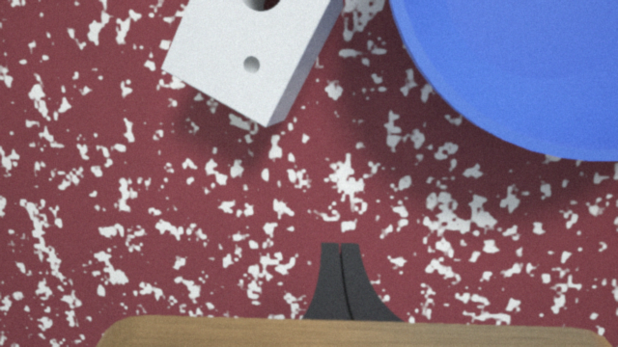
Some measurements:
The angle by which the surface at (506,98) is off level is 48 degrees.
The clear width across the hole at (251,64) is 0.01 m.
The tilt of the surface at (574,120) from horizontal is 57 degrees.
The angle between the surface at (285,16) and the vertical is 90 degrees.
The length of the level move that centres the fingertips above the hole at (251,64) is 0.09 m.
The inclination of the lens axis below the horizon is 76 degrees.
